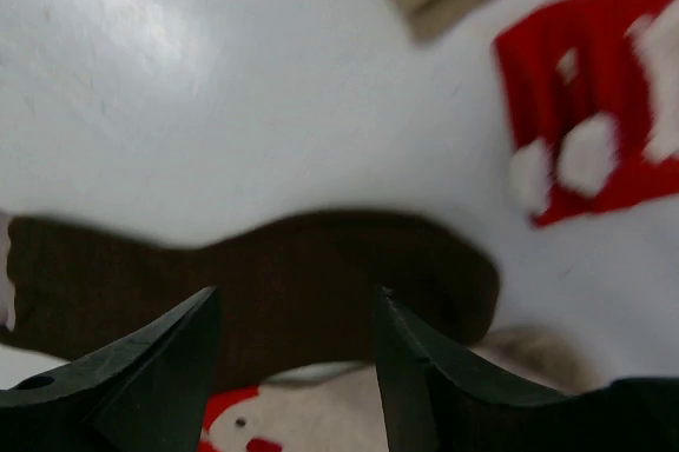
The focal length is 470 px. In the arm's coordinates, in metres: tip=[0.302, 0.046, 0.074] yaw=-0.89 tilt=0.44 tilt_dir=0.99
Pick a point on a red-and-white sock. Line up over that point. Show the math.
Red-and-white sock: pixel (588, 64)
Where the gripper would land: (319, 224)
Gap right in the image ≈ 0.092 m
Gap up in the image ≈ 0.067 m
Image right, in the arm's axes = (cos(yaw), sin(yaw)) = (cos(-0.89), sin(-0.89)) = (0.629, -0.777)
Image up, in the arm's axes = (-sin(yaw), cos(yaw)) = (0.777, 0.629)
Move = gap right × image right + gap up × image up = 0.092 × (0.629, -0.777) + 0.067 × (0.777, 0.629) = (0.110, -0.029) m
Goal = tip + move = (0.302, 0.046) + (0.110, -0.029) = (0.412, 0.017) m
Length of the move = √(0.110² + (-0.029)²) = 0.114 m
Lined up before moving (within 0.02 m)? 0.114 ≥ 0.02, so no
